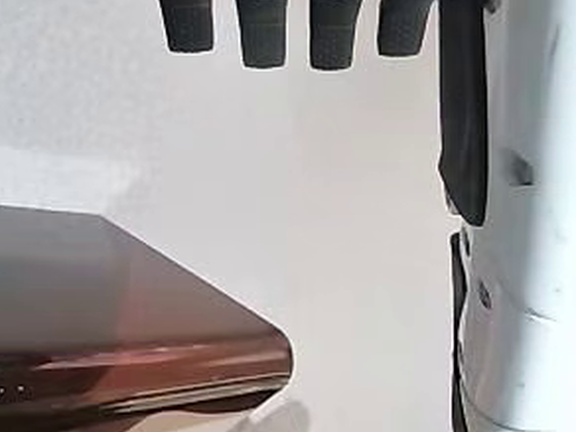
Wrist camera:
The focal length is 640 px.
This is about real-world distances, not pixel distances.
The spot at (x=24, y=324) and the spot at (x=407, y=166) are 94.0 cm apart.
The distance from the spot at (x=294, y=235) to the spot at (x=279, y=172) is 11.3 cm.
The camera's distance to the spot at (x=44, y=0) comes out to 71.6 cm.
